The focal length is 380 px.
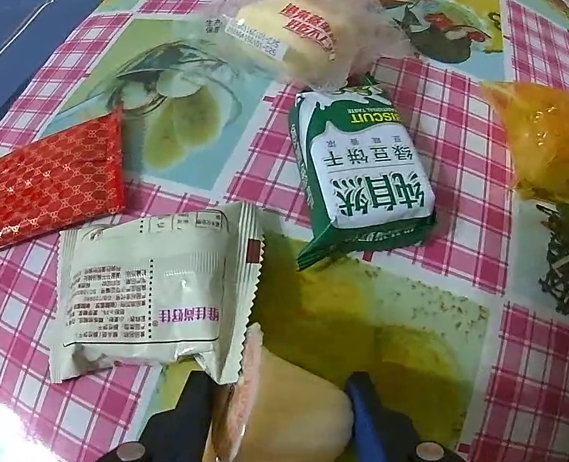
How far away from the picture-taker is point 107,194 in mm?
146

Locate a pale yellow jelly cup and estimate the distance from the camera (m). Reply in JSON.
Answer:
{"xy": [290, 416], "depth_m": 0.089}

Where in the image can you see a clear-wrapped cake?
(296, 25)

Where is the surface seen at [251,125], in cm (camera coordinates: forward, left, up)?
(16.8, 1.5, 4.9)

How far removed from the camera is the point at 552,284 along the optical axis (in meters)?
0.135

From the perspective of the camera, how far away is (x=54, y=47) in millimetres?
210

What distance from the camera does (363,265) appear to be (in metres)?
0.139

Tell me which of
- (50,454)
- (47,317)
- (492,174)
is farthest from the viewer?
(492,174)

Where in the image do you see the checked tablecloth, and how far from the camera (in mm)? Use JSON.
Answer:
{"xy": [464, 162], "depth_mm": 160}

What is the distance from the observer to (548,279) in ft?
0.448

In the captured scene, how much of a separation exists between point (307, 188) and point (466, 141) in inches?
3.52

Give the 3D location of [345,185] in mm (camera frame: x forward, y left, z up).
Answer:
(124, -20, 15)

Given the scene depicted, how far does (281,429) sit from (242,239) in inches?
2.58

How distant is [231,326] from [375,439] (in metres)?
0.056

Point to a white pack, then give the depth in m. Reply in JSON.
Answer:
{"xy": [155, 288], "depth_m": 0.116}

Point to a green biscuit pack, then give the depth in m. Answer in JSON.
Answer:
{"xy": [357, 172], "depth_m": 0.126}

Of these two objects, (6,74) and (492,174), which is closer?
(492,174)

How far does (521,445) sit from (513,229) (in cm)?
9.2

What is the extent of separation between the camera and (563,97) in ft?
0.418

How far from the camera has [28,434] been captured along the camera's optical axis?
0.356ft

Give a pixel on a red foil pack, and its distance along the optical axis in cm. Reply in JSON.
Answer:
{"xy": [33, 190], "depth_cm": 14.5}

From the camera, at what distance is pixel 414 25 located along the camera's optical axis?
199mm

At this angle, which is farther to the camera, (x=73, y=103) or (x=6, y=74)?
(x=6, y=74)
